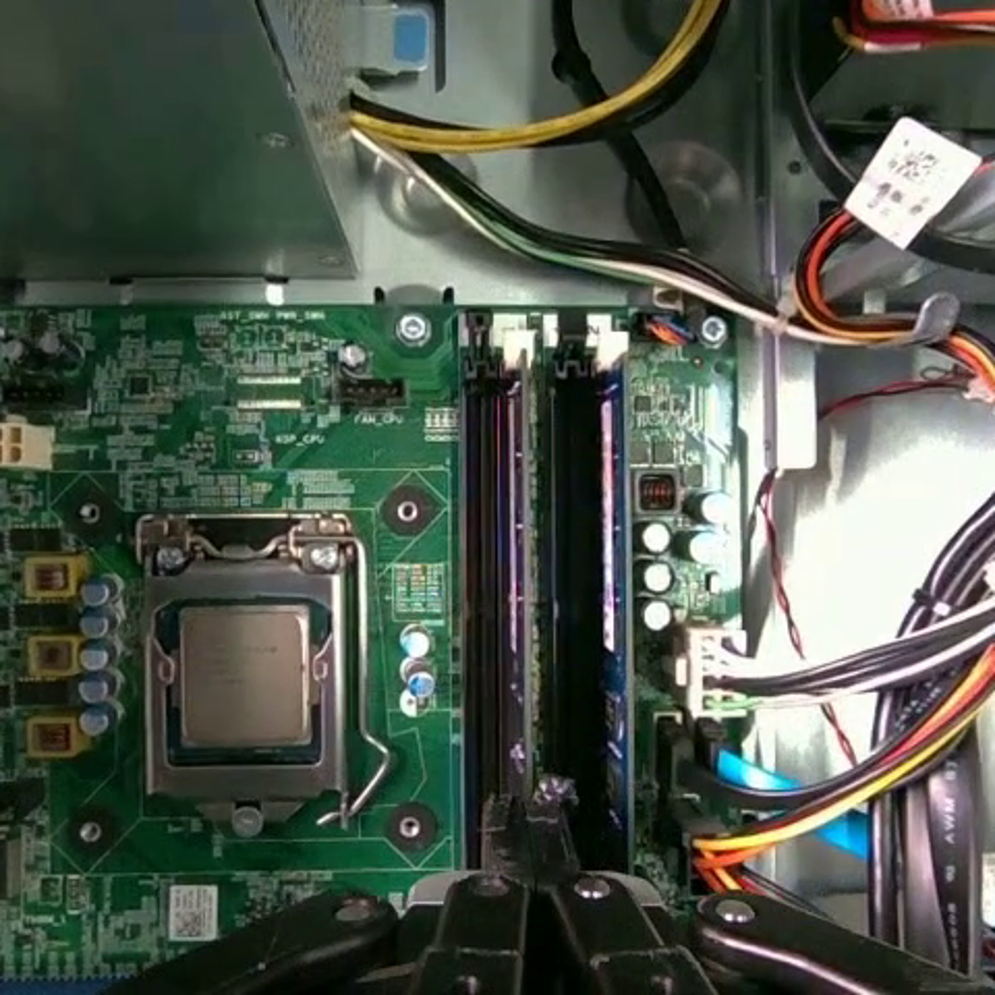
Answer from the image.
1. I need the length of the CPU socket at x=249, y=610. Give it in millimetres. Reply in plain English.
A ruler laid along the CPU socket at x=249, y=610 would read about 66 mm.
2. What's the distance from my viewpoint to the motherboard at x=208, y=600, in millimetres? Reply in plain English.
The distance between the lens and the motherboard at x=208, y=600 is 190 mm.
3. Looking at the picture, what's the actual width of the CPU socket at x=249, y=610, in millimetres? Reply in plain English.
The CPU socket at x=249, y=610 is approximately 46 mm in width.
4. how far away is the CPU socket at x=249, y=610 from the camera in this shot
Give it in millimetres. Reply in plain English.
The CPU socket at x=249, y=610 has a depth from the camera of 191 mm.
